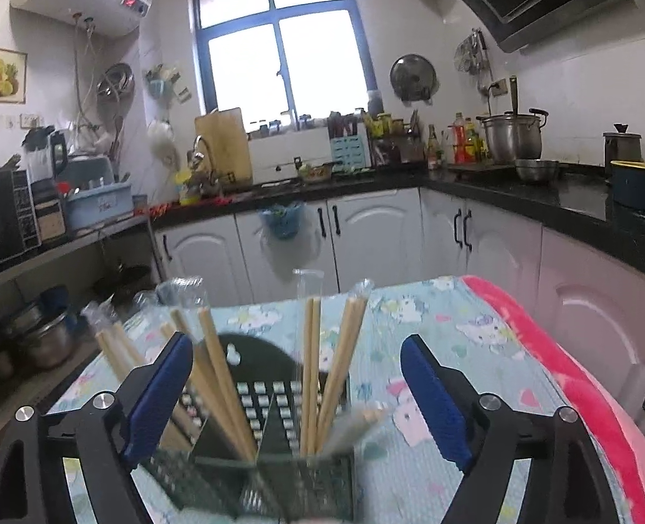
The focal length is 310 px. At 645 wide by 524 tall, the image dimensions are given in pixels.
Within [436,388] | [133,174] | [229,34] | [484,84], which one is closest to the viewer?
[436,388]

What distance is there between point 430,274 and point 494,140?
63.5cm

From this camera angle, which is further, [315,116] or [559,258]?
[315,116]

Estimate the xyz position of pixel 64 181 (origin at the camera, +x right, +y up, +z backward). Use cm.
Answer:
(-107.0, 34.0, -92.1)

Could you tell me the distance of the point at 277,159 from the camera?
1773 mm

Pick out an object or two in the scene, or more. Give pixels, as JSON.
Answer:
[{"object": "pink cloth", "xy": [590, 395]}]

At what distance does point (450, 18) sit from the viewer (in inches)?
53.41

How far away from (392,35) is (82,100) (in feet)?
6.202

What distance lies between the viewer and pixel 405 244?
1336 millimetres

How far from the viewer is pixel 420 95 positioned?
1.602m

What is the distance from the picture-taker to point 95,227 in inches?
37.96

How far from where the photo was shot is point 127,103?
134.5 cm

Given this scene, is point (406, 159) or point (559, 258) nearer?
point (559, 258)

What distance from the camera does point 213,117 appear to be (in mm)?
1661

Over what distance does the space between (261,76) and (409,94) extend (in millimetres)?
947

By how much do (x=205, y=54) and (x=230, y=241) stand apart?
1.420 metres

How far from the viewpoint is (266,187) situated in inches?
65.23

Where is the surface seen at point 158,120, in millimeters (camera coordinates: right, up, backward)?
(-978, 863, -1534)
